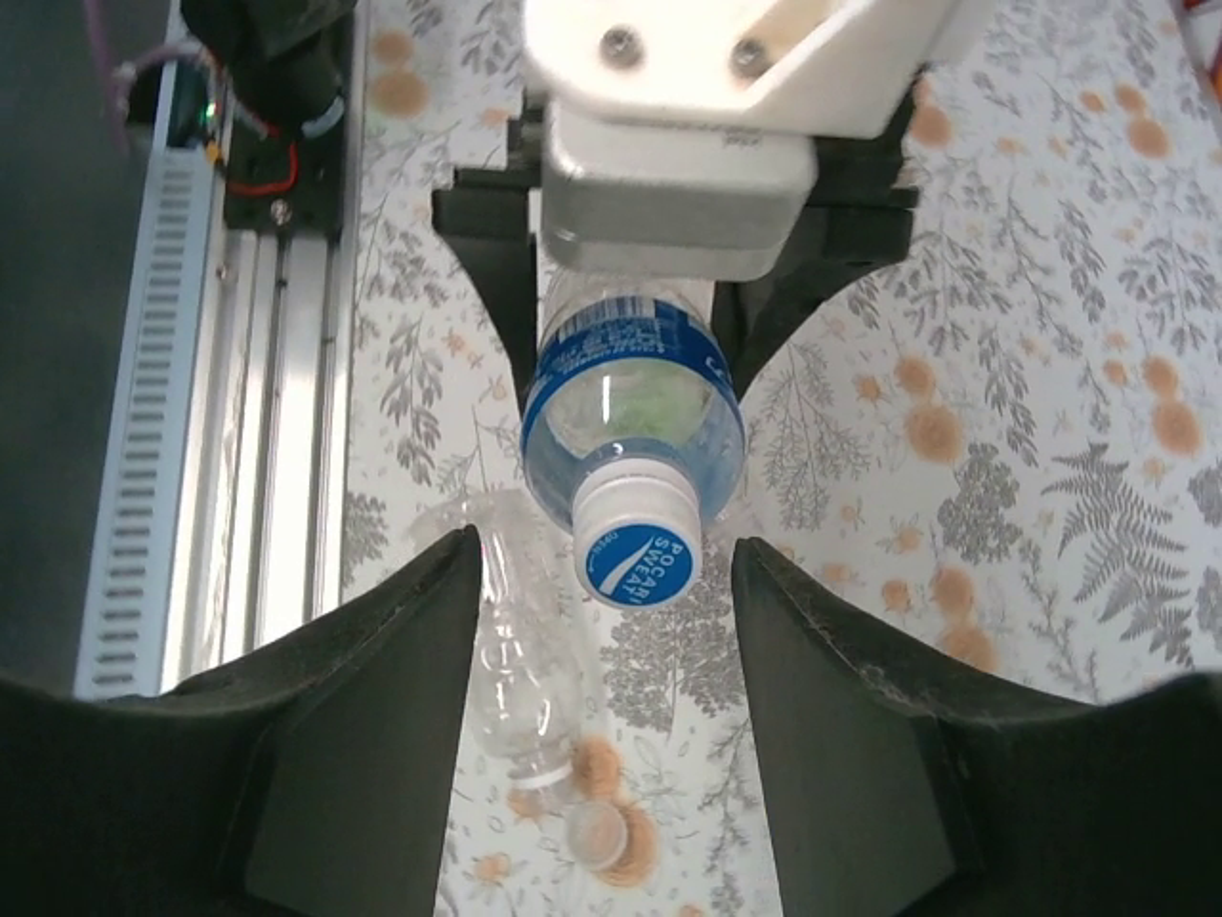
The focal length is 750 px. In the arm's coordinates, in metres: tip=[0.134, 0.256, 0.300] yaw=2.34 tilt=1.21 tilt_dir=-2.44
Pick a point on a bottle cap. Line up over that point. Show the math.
Bottle cap: at (634, 507)
Going straight down, the gripper lands at: (590, 570)
Gap right in the image: about 0.008 m
Gap up in the image: about 0.013 m
Image right, in the arm's axes = (cos(yaw), sin(yaw)) = (cos(2.34), sin(2.34)) = (-0.696, 0.718)
Image up, in the arm's axes = (-sin(yaw), cos(yaw)) = (-0.718, -0.696)
Move = gap right * image right + gap up * image up = 0.008 * (-0.696, 0.718) + 0.013 * (-0.718, -0.696) = (-0.015, -0.003) m
New position = tip + move = (0.134, 0.256) + (-0.015, -0.003) = (0.119, 0.253) m
Length of the move = sqrt((-0.015)^2 + (-0.003)^2) = 0.015 m
Lined up before the move (within 0.02 m)? 0.015 < 0.02, so yes
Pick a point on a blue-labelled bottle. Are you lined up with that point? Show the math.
Blue-labelled bottle: at (634, 438)
Going straight down, the gripper lands at: (590, 570)
Gap right in the image: about 0.013 m
Gap up in the image: about 0.038 m
Image right, in the arm's axes = (cos(yaw), sin(yaw)) = (cos(2.34), sin(2.34)) = (-0.696, 0.718)
Image up, in the arm's axes = (-sin(yaw), cos(yaw)) = (-0.718, -0.696)
Move = gap right * image right + gap up * image up = 0.013 * (-0.696, 0.718) + 0.038 * (-0.718, -0.696) = (-0.036, -0.017) m
New position = tip + move = (0.134, 0.256) + (-0.036, -0.017) = (0.098, 0.239) m
Length of the move = sqrt((-0.036)^2 + (-0.017)^2) = 0.040 m
Lined up (within 0.02 m)? 0.040 >= 0.02, so no
